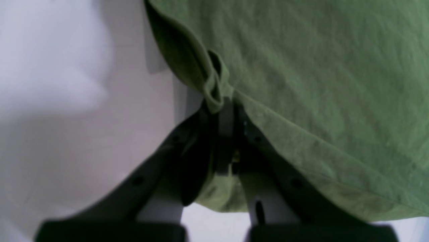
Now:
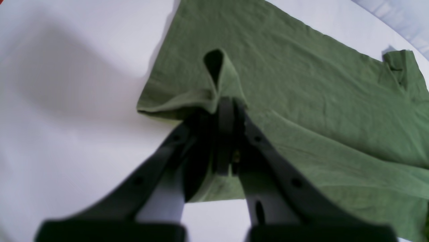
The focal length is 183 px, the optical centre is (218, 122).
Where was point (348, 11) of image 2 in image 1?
out of view
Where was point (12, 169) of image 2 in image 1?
out of view
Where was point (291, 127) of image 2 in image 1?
moved
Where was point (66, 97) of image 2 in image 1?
out of view
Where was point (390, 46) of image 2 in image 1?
out of view
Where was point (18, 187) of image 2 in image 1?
out of view
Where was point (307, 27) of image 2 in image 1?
out of view
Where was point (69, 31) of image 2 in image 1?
out of view
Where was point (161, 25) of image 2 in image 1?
out of view
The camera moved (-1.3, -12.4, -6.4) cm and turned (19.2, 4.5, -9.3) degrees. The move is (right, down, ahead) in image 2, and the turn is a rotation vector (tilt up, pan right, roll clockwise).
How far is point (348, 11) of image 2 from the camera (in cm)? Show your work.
In image 1: out of view, so can't triangulate
Depth by eye ≈ 39.9 cm
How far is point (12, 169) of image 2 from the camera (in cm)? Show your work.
In image 1: out of view, so can't triangulate
Depth by eye ≈ 16.1 cm
